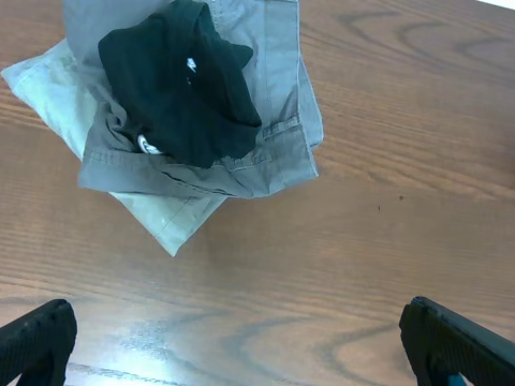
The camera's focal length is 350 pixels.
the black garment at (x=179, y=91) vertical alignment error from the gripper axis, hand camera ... Up: 1.1 cm
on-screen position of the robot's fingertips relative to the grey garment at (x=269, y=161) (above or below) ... Below
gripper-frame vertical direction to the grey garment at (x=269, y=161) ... Down
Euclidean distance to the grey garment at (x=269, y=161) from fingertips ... 29.0 cm
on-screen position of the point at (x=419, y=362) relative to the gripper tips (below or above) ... Below
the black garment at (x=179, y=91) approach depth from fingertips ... 28.4 cm
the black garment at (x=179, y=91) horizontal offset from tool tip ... Left: 5.9 cm
